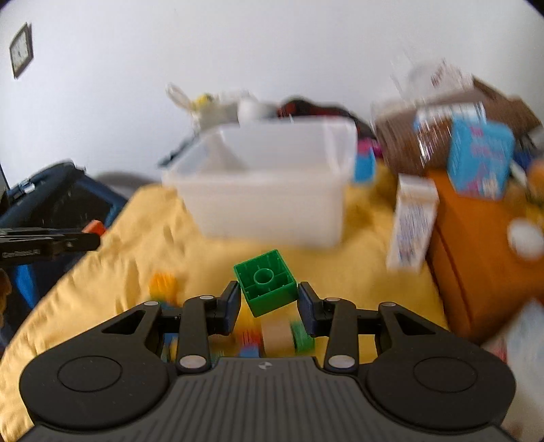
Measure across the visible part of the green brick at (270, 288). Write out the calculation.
True size ≈ 3.2 cm
Edge pixels: (256, 257), (279, 308)
Apparent size = √((279 − 256)² + (308 − 257)²) = 56 px
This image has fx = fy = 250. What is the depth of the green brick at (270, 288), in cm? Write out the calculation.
Depth = focal length × true size / apparent size = 250 × 3.2 / 56 = 14.3 cm
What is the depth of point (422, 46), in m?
0.439
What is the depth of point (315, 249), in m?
0.362
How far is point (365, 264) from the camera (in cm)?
32.8
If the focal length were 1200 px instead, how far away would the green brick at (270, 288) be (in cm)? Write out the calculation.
Depth = focal length × true size / apparent size = 1200 × 3.2 / 56 = 68.6 cm
